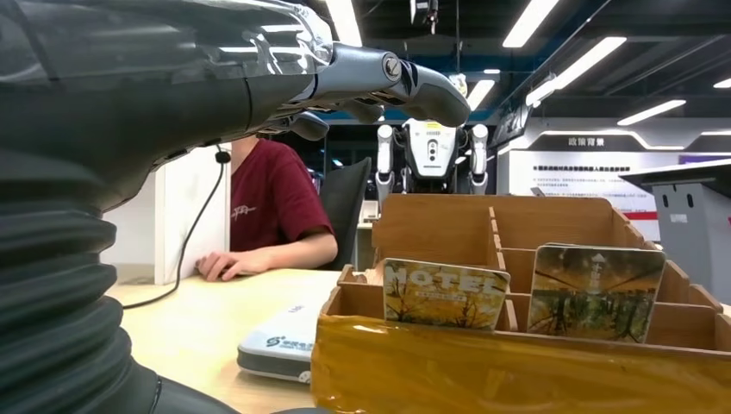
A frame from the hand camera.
> From this vantage point, how far off is the spot at pixel [654, 336], in mm? A rough figure will do.
177 mm
> The spot at pixel [409, 267] or the spot at pixel [525, 203], which one's closer?
The spot at pixel [409, 267]
> Give the 3D distance separating the spot at pixel [654, 336] and the spot at pixel [409, 267]. (in mm) A rough figure will do.
128 mm
